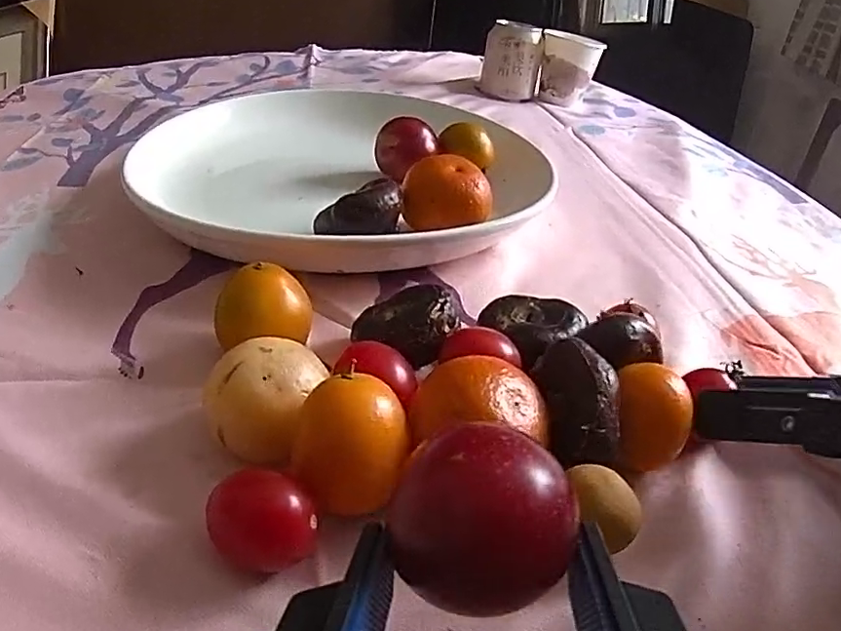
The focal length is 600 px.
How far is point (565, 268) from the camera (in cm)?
32.5
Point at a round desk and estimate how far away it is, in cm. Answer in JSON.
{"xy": [1, 532], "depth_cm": 13.8}
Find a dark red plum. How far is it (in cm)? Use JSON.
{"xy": [480, 520], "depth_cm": 10.1}
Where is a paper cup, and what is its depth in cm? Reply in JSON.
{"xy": [568, 66], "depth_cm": 60.5}
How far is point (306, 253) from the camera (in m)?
0.240
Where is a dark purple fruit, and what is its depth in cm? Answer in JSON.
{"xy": [359, 208], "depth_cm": 26.0}
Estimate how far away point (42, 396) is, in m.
0.184
